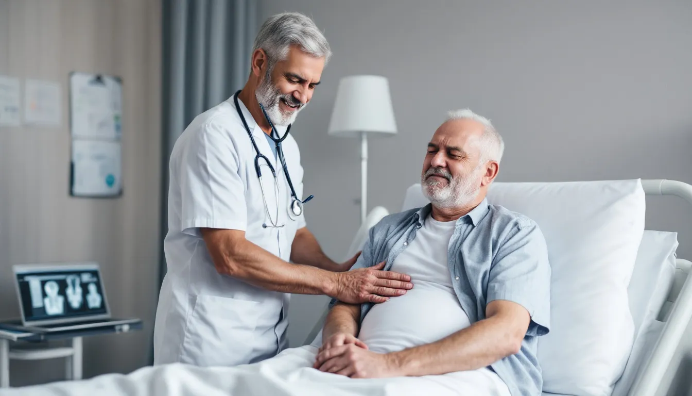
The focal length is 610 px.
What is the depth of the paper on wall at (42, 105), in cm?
281.1
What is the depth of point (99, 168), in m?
2.986
